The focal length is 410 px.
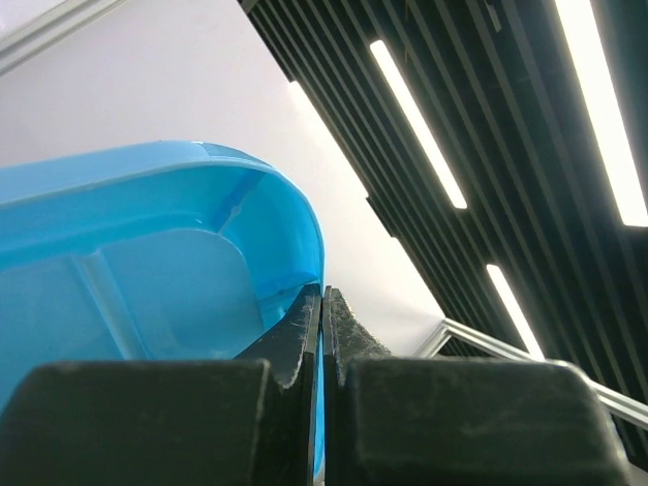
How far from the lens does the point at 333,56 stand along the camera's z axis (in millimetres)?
2591

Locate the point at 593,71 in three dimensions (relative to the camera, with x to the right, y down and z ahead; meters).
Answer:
(0.975, -0.619, 1.451)

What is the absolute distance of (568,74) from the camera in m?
1.56

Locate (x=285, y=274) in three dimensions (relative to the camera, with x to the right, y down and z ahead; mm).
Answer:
(-14, 12, 153)

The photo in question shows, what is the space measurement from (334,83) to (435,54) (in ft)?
3.19

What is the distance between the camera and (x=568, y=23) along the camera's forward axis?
1.41m

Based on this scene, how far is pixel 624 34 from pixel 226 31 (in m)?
1.38

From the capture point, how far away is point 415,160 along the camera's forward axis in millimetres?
2690

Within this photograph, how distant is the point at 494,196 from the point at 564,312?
0.93m

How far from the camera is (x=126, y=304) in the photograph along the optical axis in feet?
0.46

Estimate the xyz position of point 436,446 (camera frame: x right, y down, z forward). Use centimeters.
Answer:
(0.9, 1.5, 3.0)

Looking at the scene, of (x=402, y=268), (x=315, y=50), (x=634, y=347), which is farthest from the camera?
(x=315, y=50)

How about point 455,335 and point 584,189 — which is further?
point 584,189

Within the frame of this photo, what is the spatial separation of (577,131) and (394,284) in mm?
1281

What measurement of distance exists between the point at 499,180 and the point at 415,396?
2.42 metres

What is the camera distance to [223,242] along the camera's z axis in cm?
14.9

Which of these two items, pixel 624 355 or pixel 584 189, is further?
pixel 624 355

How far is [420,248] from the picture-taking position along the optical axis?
3497 mm

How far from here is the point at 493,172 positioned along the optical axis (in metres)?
2.21

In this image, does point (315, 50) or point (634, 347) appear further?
point (315, 50)

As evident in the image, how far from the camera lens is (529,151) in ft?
6.29

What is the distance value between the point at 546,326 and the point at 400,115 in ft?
5.89

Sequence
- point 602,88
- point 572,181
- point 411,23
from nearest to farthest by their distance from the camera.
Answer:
1. point 602,88
2. point 572,181
3. point 411,23
